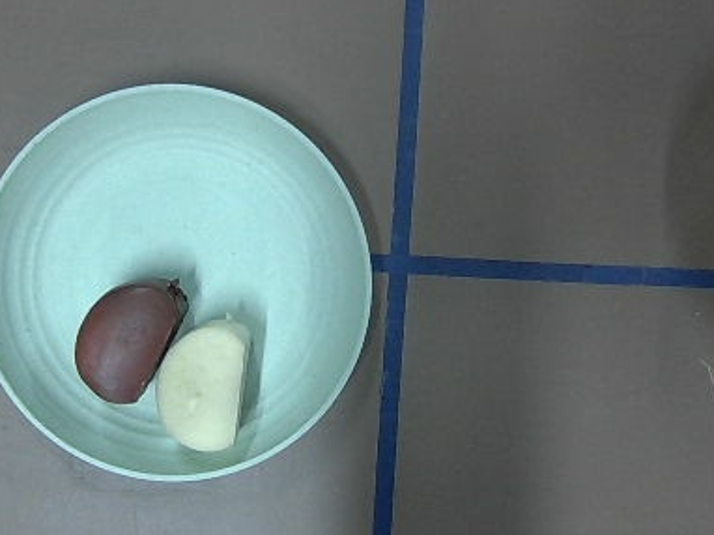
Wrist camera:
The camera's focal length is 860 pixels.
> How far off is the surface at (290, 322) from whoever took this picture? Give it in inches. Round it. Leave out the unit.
18
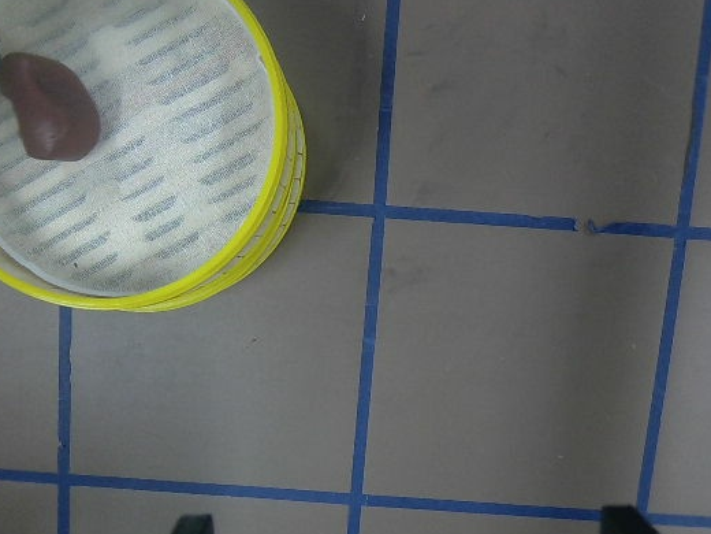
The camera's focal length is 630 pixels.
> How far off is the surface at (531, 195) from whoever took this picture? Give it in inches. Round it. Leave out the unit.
19
